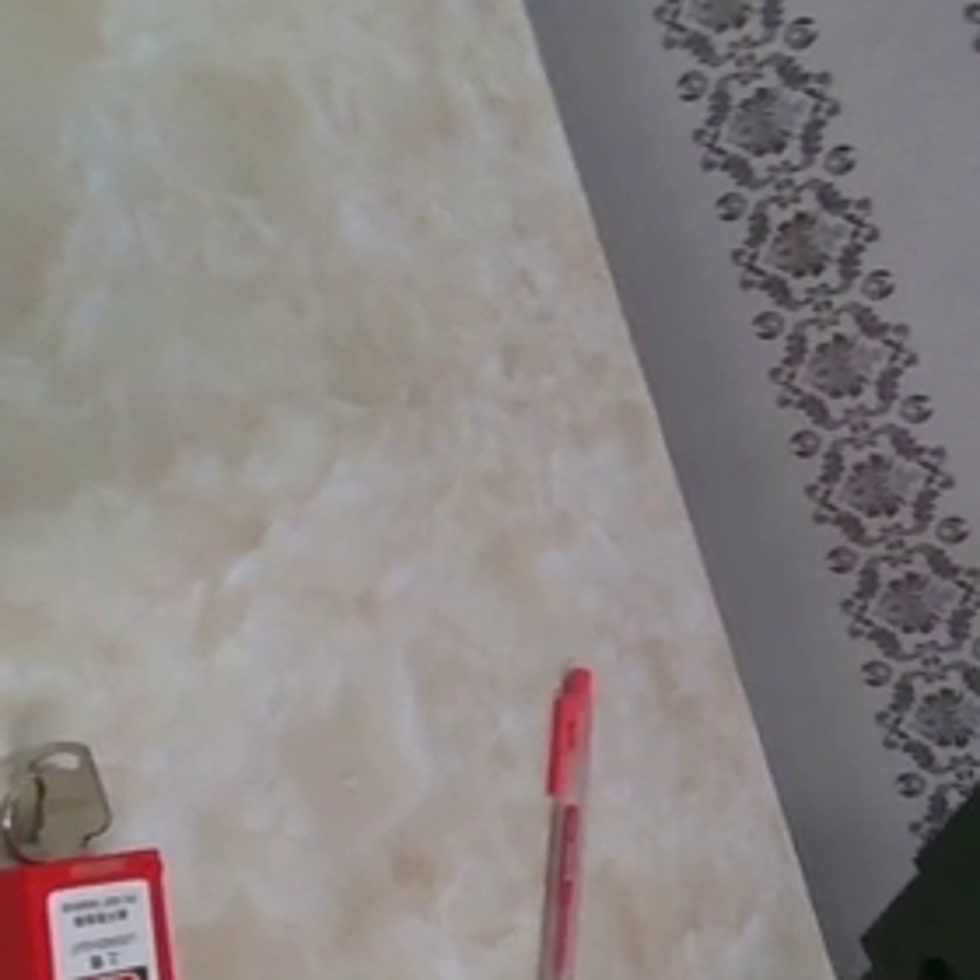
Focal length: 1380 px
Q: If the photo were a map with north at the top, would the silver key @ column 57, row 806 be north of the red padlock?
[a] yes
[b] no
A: [a] yes
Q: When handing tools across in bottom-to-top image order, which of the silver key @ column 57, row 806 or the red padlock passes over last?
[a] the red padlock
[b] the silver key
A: [b] the silver key
